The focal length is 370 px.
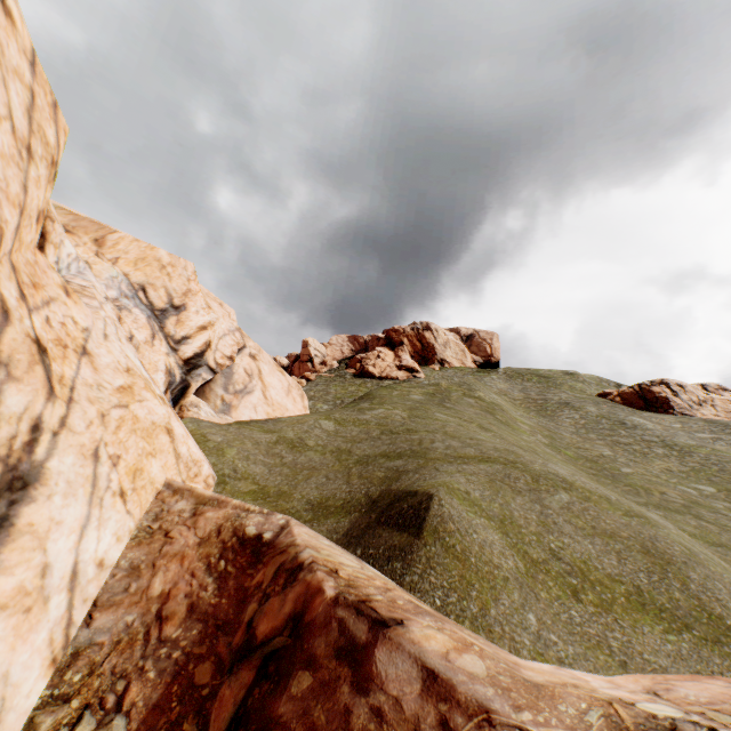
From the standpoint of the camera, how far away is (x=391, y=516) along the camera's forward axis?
766 cm

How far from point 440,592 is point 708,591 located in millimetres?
5080

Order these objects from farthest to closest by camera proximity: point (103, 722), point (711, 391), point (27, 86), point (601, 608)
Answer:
point (711, 391)
point (601, 608)
point (27, 86)
point (103, 722)

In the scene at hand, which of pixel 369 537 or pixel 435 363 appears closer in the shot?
pixel 369 537

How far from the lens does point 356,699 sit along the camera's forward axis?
10.2ft

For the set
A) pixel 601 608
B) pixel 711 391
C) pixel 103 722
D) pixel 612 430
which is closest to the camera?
pixel 103 722

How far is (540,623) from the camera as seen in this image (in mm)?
5398

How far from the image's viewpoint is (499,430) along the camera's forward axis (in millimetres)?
21641

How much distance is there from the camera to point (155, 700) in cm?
424

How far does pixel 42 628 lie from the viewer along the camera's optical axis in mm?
4602

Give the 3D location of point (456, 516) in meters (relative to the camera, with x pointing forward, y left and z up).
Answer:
(7.07, -1.76, -2.93)

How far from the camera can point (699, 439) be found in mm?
32281

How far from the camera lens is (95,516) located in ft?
19.4

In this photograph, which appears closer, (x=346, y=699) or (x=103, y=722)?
(x=346, y=699)

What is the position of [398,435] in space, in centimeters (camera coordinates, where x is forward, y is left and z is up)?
(1513, -135, -291)

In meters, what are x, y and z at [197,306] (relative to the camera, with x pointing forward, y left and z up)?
(15.29, 7.05, 2.46)

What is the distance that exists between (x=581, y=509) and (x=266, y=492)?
8286mm

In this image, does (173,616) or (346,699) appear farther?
(173,616)

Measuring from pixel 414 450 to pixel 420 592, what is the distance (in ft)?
23.3

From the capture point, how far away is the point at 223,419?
52.0 ft

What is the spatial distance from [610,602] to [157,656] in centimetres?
698

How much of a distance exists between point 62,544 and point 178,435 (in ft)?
13.6

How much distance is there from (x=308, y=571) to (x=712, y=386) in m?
90.0
